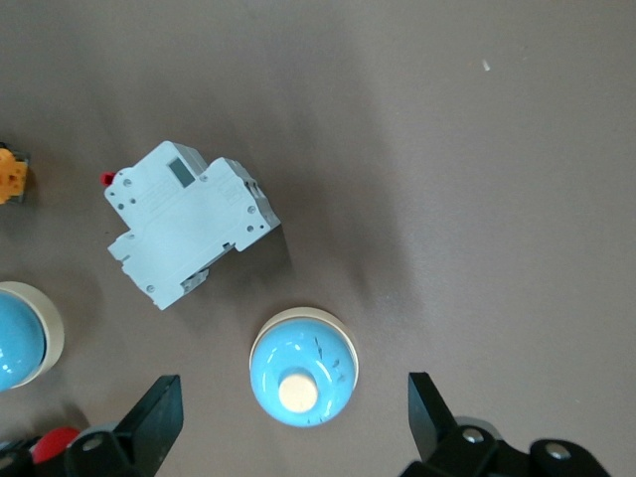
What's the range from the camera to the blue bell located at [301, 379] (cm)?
19.3

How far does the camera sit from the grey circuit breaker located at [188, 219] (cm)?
19.1

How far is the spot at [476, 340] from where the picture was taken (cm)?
22.7

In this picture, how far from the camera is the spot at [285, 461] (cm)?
24.2

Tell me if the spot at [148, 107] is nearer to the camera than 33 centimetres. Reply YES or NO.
YES.

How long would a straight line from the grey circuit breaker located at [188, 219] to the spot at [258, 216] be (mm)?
36

